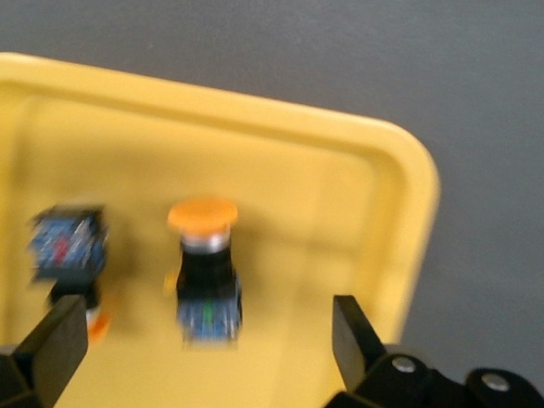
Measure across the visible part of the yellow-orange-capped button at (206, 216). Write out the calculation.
Physical size ≈ 3.9 cm
Edge pixels: (168, 216), (237, 216)
Size in the image = 237 - 168 = 69 px
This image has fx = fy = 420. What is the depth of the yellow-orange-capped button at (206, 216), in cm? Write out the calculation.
Depth = focal length × physical size / size in the image = 420 × 3.9 / 69 = 23.7 cm
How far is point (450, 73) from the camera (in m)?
0.236
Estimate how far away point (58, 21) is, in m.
0.246
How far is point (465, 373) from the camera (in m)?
0.269
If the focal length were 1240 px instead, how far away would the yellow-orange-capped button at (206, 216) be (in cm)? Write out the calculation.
Depth = focal length × physical size / size in the image = 1240 × 3.9 / 69 = 70.1 cm
